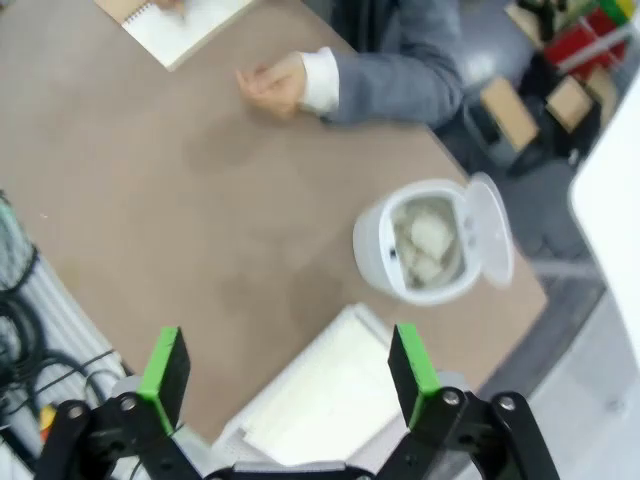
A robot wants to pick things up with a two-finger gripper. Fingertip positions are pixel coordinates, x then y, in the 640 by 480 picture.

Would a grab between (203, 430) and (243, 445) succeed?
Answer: Yes

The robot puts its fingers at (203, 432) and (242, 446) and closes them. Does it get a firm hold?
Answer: Yes

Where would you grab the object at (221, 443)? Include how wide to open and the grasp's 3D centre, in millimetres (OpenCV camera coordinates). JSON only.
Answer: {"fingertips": [[211, 432], [235, 442]], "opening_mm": 40, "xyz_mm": [-150, 290, 492]}

